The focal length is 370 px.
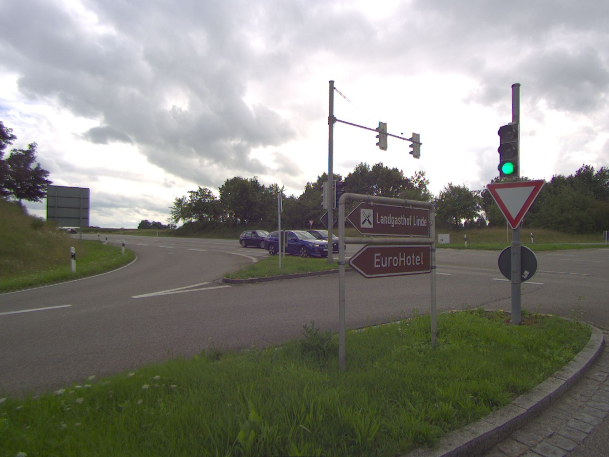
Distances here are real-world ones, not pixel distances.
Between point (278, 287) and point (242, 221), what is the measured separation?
6116cm

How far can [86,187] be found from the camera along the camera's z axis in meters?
38.6

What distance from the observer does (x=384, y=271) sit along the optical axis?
4168 millimetres

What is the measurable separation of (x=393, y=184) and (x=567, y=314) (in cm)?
6579

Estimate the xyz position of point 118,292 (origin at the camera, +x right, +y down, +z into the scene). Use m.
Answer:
(-4.72, 1.55, 9.42)

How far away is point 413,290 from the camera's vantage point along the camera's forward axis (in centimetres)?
968

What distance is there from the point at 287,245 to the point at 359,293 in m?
12.7

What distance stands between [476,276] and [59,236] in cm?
2560

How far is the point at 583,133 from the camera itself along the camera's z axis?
5658 millimetres

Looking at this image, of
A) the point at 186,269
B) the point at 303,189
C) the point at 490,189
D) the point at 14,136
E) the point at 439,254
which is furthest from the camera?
the point at 303,189

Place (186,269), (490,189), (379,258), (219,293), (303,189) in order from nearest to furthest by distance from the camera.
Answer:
1. (379,258)
2. (490,189)
3. (219,293)
4. (186,269)
5. (303,189)

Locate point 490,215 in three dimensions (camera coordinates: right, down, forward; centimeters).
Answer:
(321, -22, 655)

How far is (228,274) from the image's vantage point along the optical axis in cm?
1166

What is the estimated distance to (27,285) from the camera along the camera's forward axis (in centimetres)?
1101

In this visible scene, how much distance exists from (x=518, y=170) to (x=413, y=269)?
327cm

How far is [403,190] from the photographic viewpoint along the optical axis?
55219 mm

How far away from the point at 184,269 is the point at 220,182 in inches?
2560

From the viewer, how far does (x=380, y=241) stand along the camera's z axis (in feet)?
13.5

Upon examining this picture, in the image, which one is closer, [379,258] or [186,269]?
[379,258]

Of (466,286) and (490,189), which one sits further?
(466,286)

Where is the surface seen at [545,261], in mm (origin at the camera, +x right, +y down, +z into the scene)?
(3755, 486, 5914)

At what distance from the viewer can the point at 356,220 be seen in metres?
3.98

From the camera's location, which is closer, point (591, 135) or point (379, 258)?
point (379, 258)
